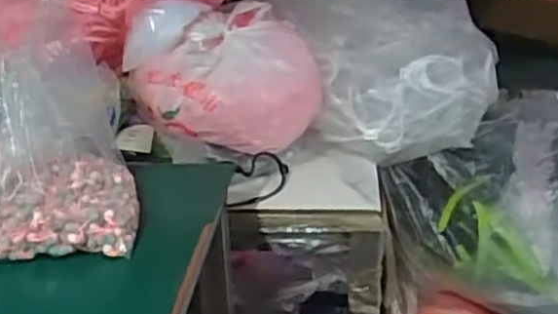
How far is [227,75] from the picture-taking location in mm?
849

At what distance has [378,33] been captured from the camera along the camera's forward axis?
1007 mm

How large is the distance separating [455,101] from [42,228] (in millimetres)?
578

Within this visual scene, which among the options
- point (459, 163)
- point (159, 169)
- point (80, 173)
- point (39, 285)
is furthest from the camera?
point (459, 163)

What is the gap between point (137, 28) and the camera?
894 millimetres

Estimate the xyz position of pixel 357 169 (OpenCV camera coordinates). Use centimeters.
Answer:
(11.4, 1.8, 100.8)

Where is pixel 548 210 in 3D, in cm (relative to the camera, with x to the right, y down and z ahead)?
(34.9, 7.0, 91.8)

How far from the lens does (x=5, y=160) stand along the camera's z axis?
2.177ft

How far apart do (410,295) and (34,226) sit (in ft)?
1.905

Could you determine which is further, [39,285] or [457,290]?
[457,290]

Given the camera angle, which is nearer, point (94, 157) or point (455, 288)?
point (94, 157)

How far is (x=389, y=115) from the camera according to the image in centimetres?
93.9

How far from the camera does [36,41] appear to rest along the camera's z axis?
2.124 feet

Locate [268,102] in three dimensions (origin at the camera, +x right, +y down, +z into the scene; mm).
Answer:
(-14, -69, 872)

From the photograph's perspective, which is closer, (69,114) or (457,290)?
(69,114)

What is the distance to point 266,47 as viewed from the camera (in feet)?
2.930

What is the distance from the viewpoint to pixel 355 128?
99.1 cm

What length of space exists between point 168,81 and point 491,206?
0.452 metres

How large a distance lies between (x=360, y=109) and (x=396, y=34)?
13.3cm

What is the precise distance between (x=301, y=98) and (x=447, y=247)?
284mm

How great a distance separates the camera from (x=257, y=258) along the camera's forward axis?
899 mm

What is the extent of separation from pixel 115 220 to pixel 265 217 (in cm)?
27.7

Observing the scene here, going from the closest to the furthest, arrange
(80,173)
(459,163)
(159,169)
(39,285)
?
(39,285) < (80,173) < (159,169) < (459,163)
